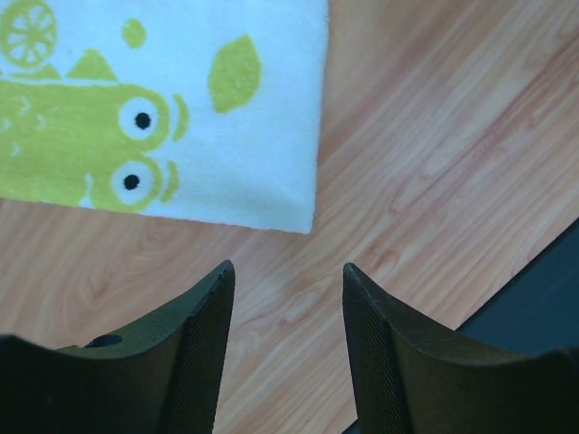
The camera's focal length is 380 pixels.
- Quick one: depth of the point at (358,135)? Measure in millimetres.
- 208 mm.
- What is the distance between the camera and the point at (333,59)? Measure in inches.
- 8.1 in.
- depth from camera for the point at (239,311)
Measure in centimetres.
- 22.7 cm.
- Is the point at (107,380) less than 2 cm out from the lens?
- No.
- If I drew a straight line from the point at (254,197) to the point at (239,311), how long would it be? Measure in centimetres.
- 7.3 cm.
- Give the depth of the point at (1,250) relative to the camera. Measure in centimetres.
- 24.4 cm.
